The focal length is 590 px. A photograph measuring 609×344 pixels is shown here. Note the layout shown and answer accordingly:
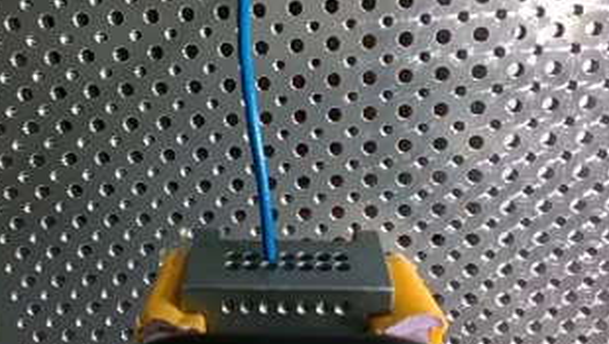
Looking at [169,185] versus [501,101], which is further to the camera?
[169,185]

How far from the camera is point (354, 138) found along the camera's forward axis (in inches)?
13.64

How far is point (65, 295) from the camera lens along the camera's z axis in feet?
1.240

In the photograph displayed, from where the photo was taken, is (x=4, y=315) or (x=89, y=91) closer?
(x=89, y=91)

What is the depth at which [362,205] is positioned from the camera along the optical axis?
35.7cm

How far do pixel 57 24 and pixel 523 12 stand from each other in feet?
0.841

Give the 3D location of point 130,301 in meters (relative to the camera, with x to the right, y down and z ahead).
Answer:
(-0.113, 0.084, 0.378)

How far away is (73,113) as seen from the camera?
34.5cm

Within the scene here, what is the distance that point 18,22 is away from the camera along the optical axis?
1.100ft

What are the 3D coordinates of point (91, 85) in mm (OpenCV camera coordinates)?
(-124, -50, 342)

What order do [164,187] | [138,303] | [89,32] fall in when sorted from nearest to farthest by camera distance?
[89,32]
[164,187]
[138,303]

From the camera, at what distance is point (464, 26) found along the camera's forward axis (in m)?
0.328

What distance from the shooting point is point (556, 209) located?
0.356 meters

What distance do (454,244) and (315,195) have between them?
0.090 m

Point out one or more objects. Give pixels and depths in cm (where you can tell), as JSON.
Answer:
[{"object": "connector", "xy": [283, 276]}, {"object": "perforated table", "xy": [498, 130], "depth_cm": 34.4}, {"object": "blue cable", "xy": [254, 111]}]

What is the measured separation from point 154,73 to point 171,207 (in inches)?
3.20

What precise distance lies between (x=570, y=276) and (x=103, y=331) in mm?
299

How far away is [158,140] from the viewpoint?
348mm
